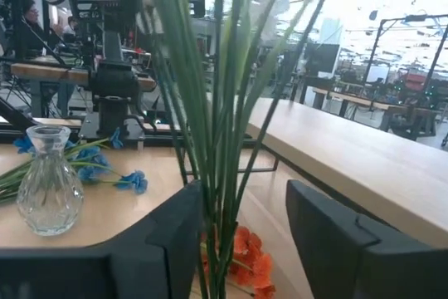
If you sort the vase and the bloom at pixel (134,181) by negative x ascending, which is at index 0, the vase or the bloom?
the bloom

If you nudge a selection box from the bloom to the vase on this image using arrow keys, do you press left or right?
left

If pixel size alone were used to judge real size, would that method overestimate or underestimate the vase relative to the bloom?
overestimate

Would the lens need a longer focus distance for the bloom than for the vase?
yes

